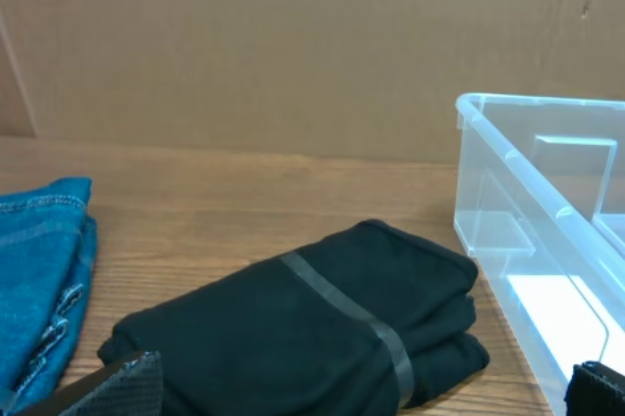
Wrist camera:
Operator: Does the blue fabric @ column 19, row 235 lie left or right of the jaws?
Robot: Hmm, left.
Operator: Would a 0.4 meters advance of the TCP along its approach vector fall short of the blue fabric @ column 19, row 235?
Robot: No
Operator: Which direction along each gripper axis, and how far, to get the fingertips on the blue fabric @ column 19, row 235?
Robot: Move 0.266 meters left, 0.079 meters down and 0.217 meters forward.
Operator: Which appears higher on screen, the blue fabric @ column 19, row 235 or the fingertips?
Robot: The blue fabric @ column 19, row 235 is higher in the picture.
